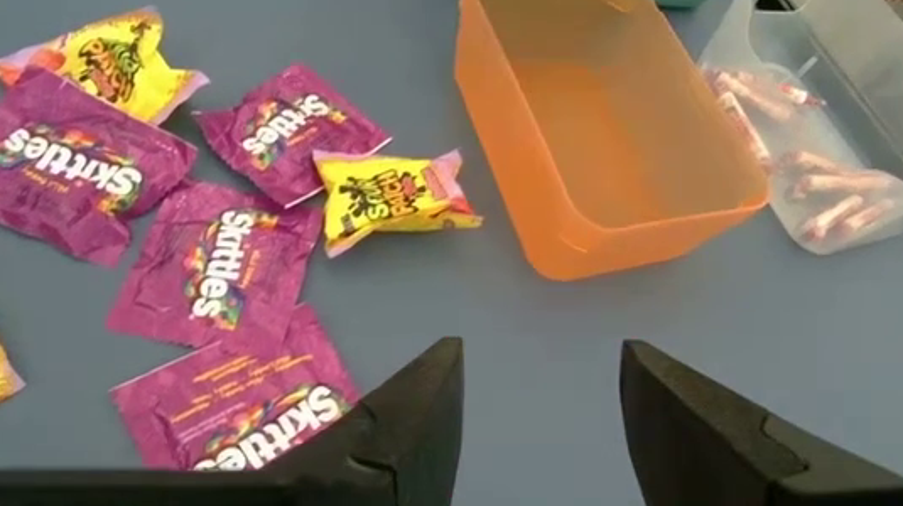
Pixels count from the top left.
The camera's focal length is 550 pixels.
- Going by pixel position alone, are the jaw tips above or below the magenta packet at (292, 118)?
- below
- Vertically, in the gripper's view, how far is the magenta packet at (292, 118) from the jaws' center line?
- 1.0 in up
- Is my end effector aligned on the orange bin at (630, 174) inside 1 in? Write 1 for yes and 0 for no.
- 0
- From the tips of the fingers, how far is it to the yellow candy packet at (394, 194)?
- 7.1 in
